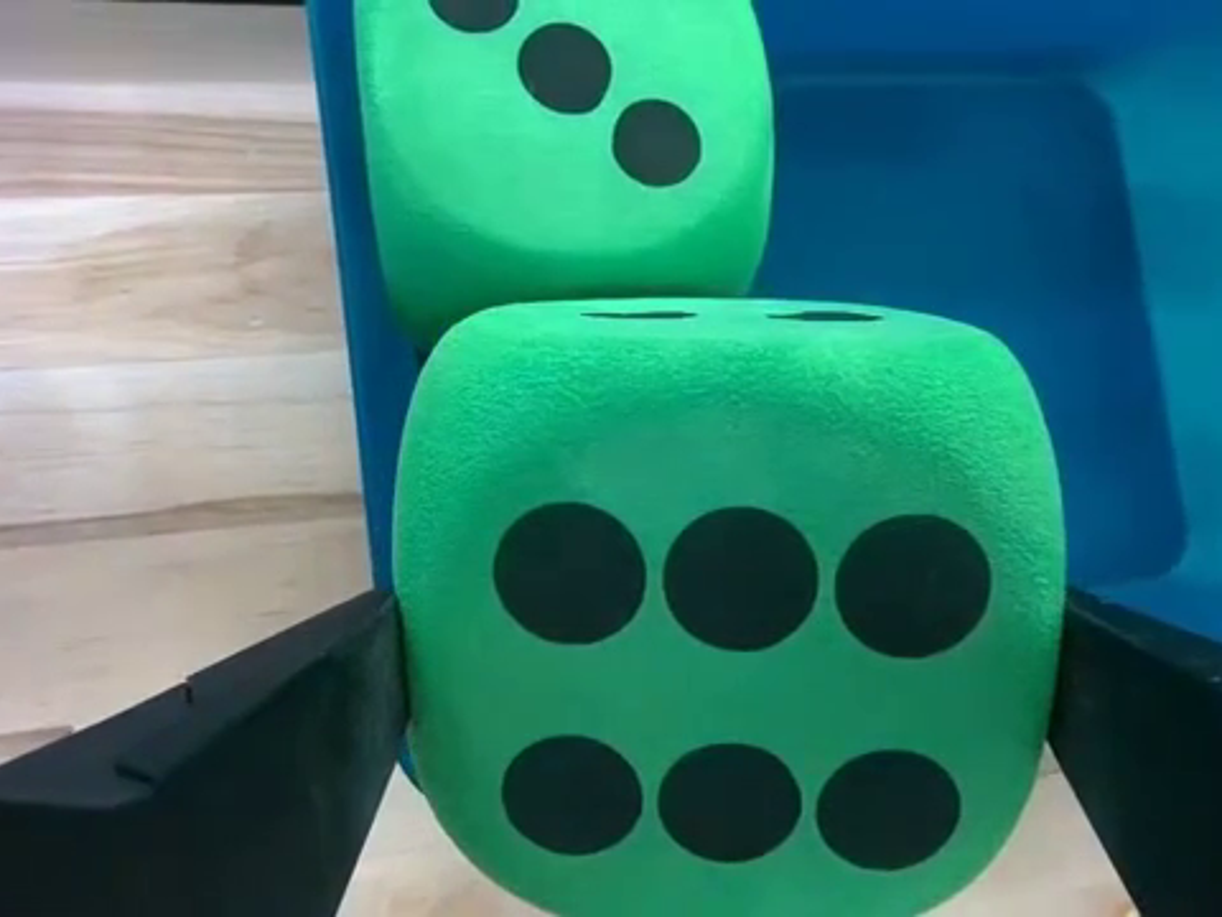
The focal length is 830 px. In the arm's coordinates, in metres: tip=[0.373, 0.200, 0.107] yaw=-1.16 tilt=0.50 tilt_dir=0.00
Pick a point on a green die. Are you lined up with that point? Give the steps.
Green die: pixel (729, 538)
Going straight down, the gripper lands at: (724, 609)
Gap right in the picture ≈ -0.005 m
Gap up in the picture ≈ 0.009 m
Picture right, in the arm's axes = (cos(yaw), sin(yaw)) = (cos(-1.16), sin(-1.16)) = (0.399, -0.917)
Picture up, in the arm's axes = (-sin(yaw), cos(yaw)) = (0.917, 0.399)
Move = gap right × picture right + gap up × picture up = -0.005 × (0.399, -0.917) + 0.009 × (0.917, 0.399) = (0.006, 0.008) m
New position = tip + move = (0.373, 0.200) + (0.006, 0.008) = (0.379, 0.208) m
Length of the move = √(0.006² + 0.008²) = 0.010 m
Lined up (within 0.02 m)? 0.010 < 0.02, so yes
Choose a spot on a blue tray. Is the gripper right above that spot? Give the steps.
Blue tray: pixel (1075, 166)
Going straight down, the gripper lands at: (724, 609)
Gap right in the picture ≈ 0.153 m
Gap up in the picture ≈ 0.130 m
Picture right, in the arm's axes = (cos(yaw), sin(yaw)) = (cos(-1.16), sin(-1.16)) = (0.399, -0.917)
Picture up, in the arm's axes = (-sin(yaw), cos(yaw)) = (0.917, 0.399)
Move = gap right × picture right + gap up × picture up = 0.153 × (0.399, -0.917) + 0.130 × (0.917, 0.399) = (0.180, -0.088) m
New position = tip + move = (0.373, 0.200) + (0.180, -0.088) = (0.553, 0.112) m
Length of the move = √(0.180² + (-0.088)²) = 0.200 m
Lined up (within 0.02 m)? 0.200 ≥ 0.02, so no
